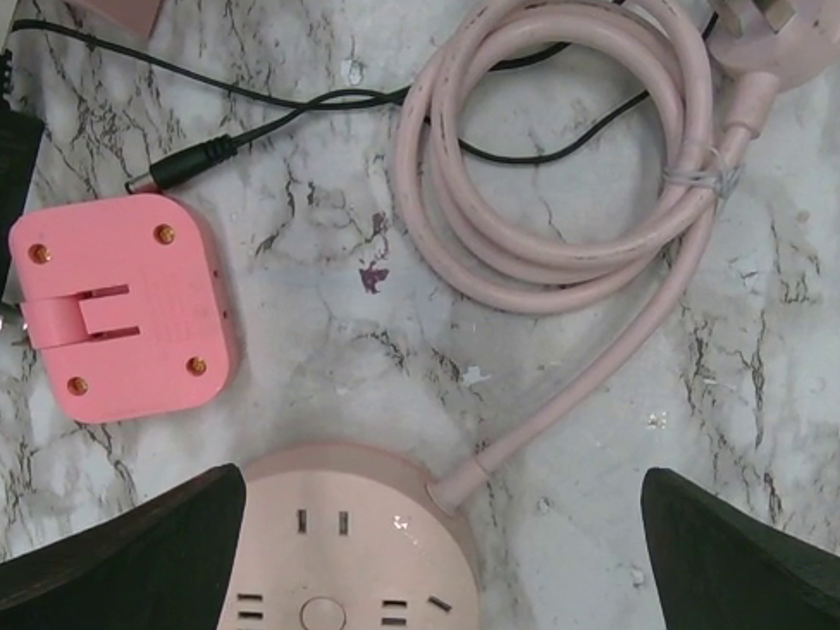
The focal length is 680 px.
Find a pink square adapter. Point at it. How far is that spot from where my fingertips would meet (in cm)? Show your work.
Where the fingertips would meet: pixel (441, 484), depth ≈ 14.9 cm
Pink square adapter: pixel (119, 274), depth ≈ 19.8 cm
Ahead = object depth - fingertip depth = 19.8 - 14.9 = 4.9 cm
Right of the fingertips ≈ -9.8 cm
Down from the fingertips ≈ -5.6 cm
Distance = √(ahead² + right² + down²) = √(4.9² + (-9.8)² + (-5.6)²) = 12.3 cm
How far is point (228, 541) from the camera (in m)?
0.141
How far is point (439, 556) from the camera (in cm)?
21.1
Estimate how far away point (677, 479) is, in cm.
13.6
